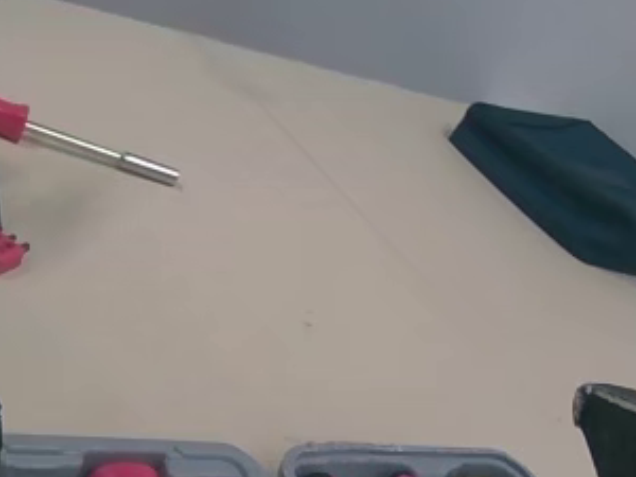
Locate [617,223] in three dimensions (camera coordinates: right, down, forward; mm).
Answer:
(227, -9, 666)

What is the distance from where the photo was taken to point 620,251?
668 mm

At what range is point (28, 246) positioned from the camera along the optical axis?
0.34m

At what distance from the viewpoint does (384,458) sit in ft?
1.00

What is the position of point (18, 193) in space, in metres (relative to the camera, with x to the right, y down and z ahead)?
(-0.142, -0.021, 0.387)

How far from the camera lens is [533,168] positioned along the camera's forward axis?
0.73 metres

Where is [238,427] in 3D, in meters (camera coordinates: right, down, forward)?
(-0.031, 0.072, 0.313)

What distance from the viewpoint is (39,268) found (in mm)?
344

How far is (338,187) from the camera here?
581 mm

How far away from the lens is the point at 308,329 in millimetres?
398

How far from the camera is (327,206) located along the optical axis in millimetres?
541

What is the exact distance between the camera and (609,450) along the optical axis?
9.5cm
